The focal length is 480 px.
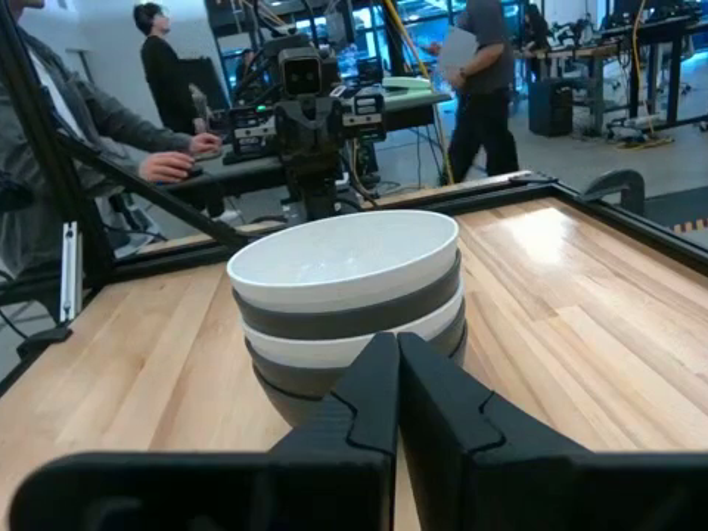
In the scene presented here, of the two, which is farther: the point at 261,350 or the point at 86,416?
the point at 86,416

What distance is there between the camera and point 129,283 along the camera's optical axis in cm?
76.2

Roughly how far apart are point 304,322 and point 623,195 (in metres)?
0.610

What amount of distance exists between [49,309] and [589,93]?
538.2 centimetres

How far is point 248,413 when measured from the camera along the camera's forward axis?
0.399 m

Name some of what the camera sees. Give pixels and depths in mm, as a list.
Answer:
- table [168, 354]: 521 mm

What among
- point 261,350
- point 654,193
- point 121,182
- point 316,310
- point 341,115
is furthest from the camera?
point 654,193

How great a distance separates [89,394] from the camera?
0.471 metres

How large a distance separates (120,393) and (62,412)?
2.04 inches

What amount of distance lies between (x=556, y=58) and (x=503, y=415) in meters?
5.547

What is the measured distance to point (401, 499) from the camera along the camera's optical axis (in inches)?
11.44

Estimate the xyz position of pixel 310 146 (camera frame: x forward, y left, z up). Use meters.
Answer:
(0.550, 0.050, 0.136)

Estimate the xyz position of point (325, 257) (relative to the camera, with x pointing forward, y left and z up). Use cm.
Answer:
(37.2, 2.2, 0.6)

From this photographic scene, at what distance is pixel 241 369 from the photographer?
1.530ft

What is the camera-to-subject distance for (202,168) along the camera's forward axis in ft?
4.033

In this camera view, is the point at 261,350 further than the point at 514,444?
Yes

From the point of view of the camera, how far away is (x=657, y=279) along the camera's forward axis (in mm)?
490

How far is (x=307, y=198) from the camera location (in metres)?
0.730
